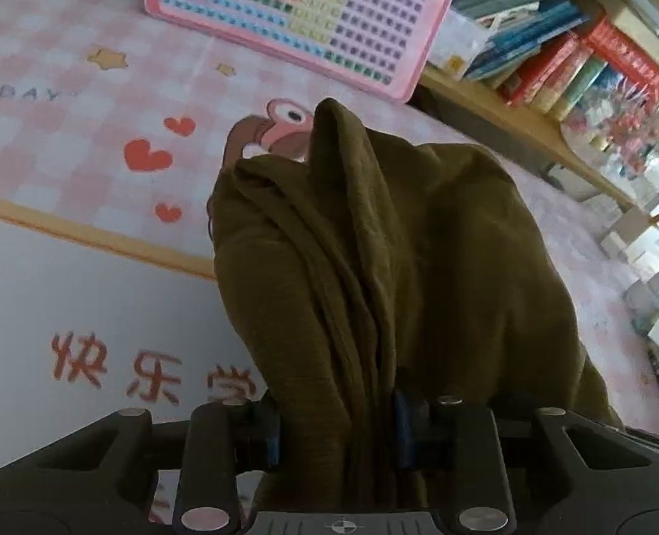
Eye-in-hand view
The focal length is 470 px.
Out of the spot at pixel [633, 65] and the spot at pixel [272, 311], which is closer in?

The spot at pixel [272, 311] is nearer the lens.

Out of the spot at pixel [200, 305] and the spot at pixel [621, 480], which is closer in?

The spot at pixel [621, 480] is nearer the lens.

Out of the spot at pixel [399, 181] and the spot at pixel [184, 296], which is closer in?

The spot at pixel [399, 181] is nearer the lens.

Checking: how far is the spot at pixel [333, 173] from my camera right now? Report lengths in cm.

Looks like 16.2 cm.

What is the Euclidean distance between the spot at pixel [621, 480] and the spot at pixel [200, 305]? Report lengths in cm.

I get 21.5 cm.

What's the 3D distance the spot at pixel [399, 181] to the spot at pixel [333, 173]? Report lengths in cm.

Just about 4.1 cm.

